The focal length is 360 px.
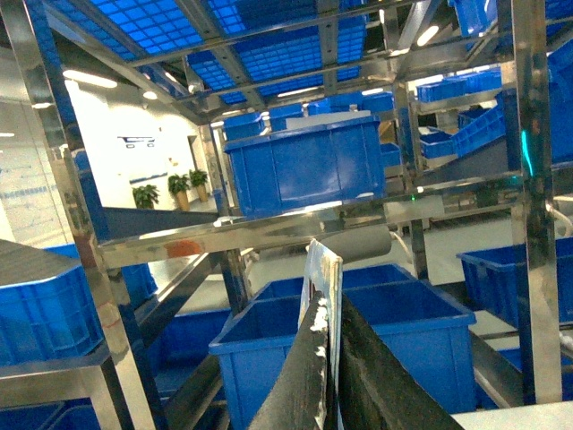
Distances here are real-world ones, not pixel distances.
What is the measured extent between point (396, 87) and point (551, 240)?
2.610 feet

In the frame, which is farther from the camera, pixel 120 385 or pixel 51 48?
pixel 120 385

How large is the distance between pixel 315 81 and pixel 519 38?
0.72 m

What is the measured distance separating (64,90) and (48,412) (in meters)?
1.07

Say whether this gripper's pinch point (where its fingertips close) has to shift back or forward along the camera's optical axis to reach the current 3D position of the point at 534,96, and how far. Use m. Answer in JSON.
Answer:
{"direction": "forward", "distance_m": 0.354}

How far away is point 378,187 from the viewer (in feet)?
2.59

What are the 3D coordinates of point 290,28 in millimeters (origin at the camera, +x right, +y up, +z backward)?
(-14, 397, -734)

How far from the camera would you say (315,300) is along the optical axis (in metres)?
0.09

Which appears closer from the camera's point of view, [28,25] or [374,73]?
[28,25]

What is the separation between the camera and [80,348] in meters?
0.67

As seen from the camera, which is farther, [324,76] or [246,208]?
[324,76]

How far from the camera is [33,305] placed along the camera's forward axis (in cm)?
65.2

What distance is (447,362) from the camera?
62.0 cm

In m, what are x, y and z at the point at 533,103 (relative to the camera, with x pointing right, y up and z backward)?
(0.297, 0.151, -0.455)

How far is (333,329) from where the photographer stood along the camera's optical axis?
0.273 feet

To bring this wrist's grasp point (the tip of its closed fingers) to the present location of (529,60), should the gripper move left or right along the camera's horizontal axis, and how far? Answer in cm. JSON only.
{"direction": "right", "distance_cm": 28.0}

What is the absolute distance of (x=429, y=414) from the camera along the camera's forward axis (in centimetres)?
6.1

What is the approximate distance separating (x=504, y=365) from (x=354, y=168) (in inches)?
18.91

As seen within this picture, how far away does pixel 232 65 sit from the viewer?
0.88m

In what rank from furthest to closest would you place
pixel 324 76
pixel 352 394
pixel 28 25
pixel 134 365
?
1. pixel 324 76
2. pixel 134 365
3. pixel 28 25
4. pixel 352 394

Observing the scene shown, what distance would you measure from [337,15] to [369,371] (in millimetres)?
782

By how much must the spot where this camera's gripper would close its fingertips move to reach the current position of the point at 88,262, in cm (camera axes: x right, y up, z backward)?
(-33.6, -3.9, -46.2)

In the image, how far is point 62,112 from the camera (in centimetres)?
52.5

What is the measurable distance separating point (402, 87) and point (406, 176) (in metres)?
0.28

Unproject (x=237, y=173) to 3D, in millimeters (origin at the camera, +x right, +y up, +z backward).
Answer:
(-132, 110, -804)

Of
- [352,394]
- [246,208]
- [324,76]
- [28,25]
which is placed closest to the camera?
[352,394]

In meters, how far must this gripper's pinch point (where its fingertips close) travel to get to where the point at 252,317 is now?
0.88
